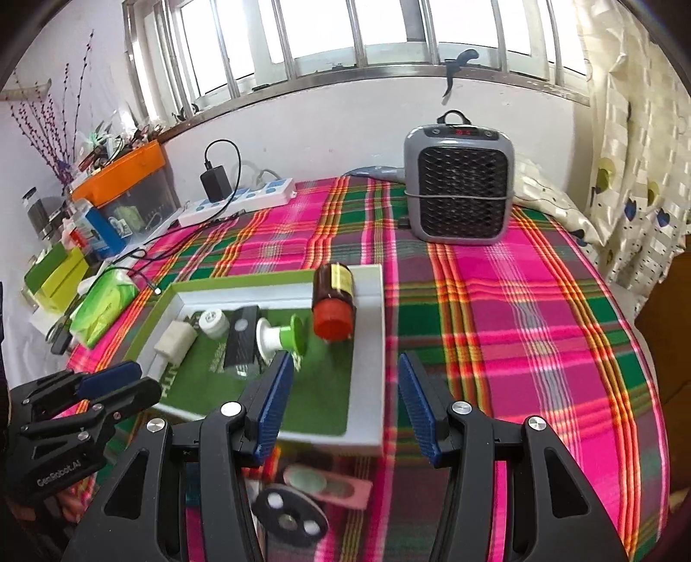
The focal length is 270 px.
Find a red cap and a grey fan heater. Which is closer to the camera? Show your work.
Red cap: at (332, 314), depth ≈ 17.7 cm
Grey fan heater: at (459, 168), depth ≈ 21.9 cm
Compare the depths: 17.7 < 21.9
Closer to the camera: red cap
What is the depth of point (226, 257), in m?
0.341
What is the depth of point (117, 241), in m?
0.486
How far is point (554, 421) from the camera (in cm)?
12.5
